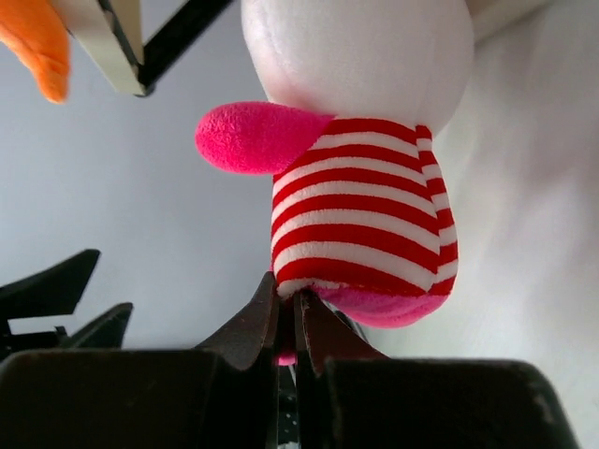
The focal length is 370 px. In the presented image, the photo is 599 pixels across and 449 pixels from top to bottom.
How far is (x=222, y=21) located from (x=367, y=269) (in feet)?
1.53

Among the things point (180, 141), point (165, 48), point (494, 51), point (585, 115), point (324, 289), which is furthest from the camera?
point (180, 141)

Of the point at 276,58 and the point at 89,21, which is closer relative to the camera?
the point at 276,58

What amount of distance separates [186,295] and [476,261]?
21.91 inches

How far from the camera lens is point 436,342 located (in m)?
0.29

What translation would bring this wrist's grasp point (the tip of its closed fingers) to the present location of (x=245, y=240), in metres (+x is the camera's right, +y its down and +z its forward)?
(-0.091, 0.003, 0.501)

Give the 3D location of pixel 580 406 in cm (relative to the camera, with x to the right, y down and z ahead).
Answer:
(13.7, 8.7, 17.7)

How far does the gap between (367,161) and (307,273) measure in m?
0.05

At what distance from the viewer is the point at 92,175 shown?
1.739 feet

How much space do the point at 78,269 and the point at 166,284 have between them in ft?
1.08

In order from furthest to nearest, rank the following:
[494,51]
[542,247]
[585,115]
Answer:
[494,51]
[542,247]
[585,115]

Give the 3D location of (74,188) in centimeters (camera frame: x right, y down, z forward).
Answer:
(-33.1, -5.8, 53.4)

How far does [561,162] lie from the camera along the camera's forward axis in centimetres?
18.0

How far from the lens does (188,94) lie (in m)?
0.50

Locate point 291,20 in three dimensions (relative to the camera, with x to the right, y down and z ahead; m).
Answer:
(-0.003, -0.075, 0.132)

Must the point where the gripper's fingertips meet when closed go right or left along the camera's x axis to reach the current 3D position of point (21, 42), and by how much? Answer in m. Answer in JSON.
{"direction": "left", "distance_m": 0.119}

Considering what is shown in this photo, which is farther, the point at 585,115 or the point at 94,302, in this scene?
the point at 94,302

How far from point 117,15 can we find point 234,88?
0.33 metres

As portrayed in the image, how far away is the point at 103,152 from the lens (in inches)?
20.35

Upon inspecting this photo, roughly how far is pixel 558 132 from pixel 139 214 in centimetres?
55.1

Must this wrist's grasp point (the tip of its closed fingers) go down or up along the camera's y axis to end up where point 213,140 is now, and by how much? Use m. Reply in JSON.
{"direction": "up", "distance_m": 0.051}

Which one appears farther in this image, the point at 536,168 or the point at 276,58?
the point at 536,168

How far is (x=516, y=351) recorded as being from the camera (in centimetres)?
21.3

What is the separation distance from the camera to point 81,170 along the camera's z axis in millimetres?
523

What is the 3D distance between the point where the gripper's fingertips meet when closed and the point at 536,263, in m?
0.14

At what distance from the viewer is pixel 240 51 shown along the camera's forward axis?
491 millimetres

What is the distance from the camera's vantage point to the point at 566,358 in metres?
0.18
